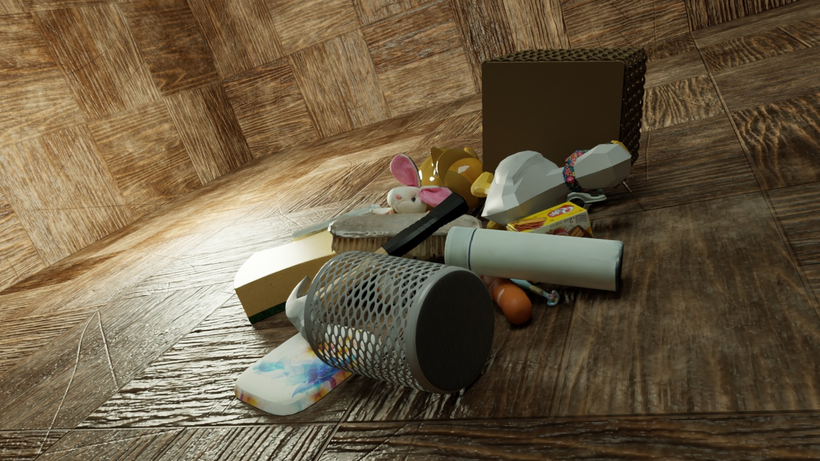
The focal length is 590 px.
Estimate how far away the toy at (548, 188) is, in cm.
95.3
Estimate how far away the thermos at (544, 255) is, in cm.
78.9
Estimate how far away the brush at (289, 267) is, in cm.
114.5
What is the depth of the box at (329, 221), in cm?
131.4
